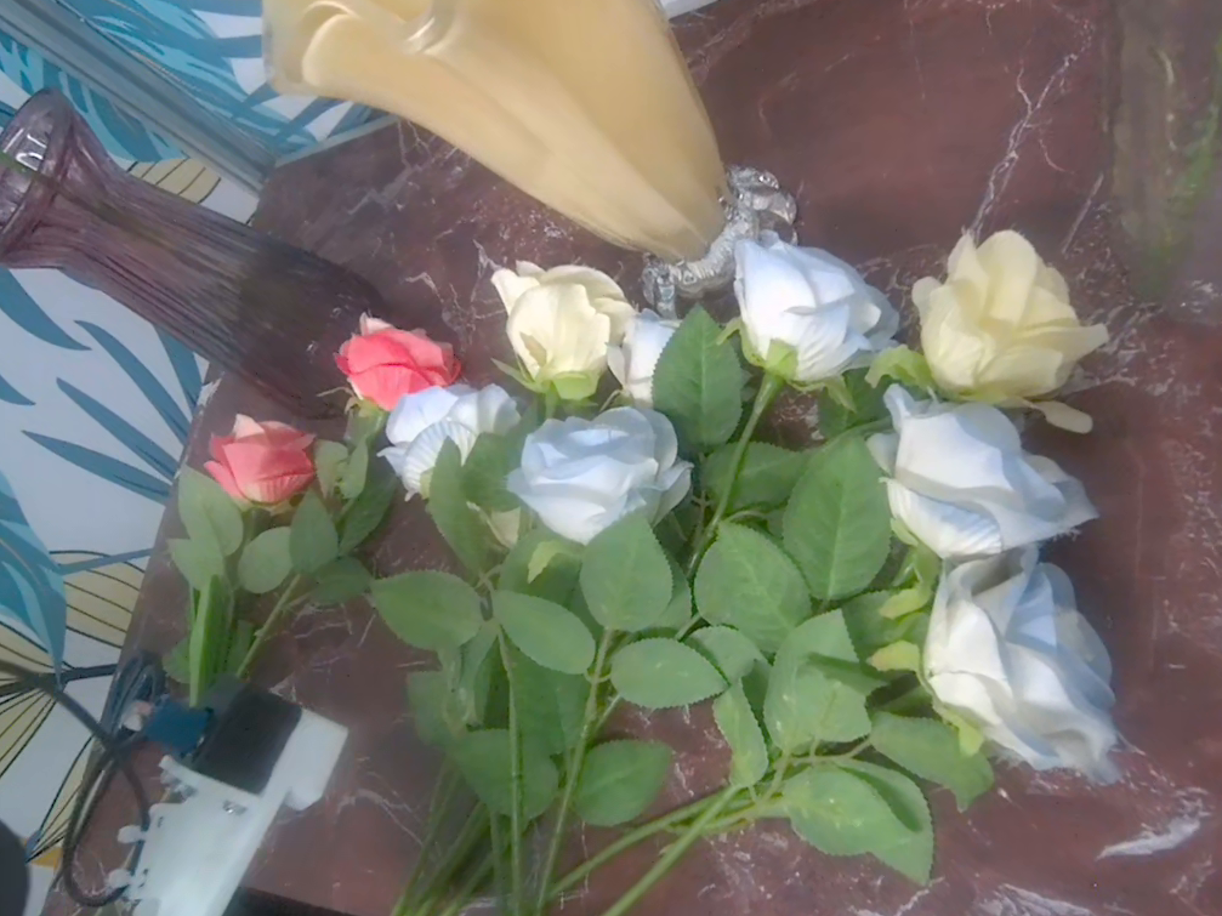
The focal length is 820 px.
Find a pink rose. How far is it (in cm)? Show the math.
Position in the image: (262, 465)
Opposite edges: (211, 452), (313, 473)
Size in pixels = sqrt((313 - 211)^2 + (473 - 452)^2) = 104 px
True size: about 6.7 cm
Distance from the camera = focal length * true size / size in pixels = 820 * 6.7 / 104 = 52.8 cm
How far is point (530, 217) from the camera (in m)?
0.544
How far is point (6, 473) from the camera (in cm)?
64.2
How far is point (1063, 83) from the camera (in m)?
0.376
